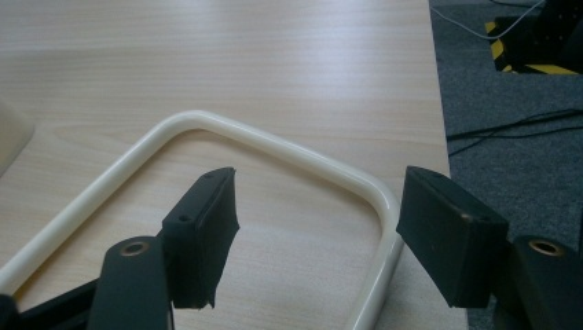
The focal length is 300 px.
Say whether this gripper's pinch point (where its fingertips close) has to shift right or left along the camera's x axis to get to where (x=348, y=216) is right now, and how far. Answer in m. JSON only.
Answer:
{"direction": "right", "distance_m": 0.020}

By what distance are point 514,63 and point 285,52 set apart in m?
1.278

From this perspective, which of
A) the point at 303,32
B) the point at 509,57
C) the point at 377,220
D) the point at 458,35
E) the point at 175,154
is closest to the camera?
the point at 377,220

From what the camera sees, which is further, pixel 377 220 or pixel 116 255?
pixel 377 220

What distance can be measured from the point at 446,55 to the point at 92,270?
4.635 ft

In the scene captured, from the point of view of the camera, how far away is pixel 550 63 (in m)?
1.110

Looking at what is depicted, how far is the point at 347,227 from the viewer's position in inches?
5.84

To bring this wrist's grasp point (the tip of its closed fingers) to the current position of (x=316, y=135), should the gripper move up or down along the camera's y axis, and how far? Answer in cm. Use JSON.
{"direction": "up", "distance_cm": 2.5}

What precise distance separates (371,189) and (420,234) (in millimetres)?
60

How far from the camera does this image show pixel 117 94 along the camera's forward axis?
24.4 cm

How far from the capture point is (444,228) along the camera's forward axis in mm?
75

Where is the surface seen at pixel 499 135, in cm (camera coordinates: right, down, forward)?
(69.0, -9.8, 98.2)

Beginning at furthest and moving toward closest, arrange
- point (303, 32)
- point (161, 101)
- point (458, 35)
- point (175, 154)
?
point (458, 35), point (303, 32), point (161, 101), point (175, 154)

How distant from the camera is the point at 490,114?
103.3 cm

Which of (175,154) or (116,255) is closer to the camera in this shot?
(116,255)

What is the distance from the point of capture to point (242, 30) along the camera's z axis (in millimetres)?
271

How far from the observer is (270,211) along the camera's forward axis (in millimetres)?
160

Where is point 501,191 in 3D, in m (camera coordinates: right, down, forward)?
(0.620, 0.079, 0.876)

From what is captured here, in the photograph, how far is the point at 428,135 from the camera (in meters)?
0.172

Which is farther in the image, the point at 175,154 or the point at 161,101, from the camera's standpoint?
the point at 161,101

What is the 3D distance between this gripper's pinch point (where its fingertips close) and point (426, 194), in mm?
41

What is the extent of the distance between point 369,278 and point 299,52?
179 mm

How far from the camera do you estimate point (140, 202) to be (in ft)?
0.577

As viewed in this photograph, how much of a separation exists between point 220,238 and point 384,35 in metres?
0.217

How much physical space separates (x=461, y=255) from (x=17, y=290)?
0.207 m

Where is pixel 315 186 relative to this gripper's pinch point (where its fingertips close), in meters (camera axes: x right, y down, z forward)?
(0.005, 0.005, 0.052)

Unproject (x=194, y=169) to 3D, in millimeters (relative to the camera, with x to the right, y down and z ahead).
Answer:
(-59, 3, 184)
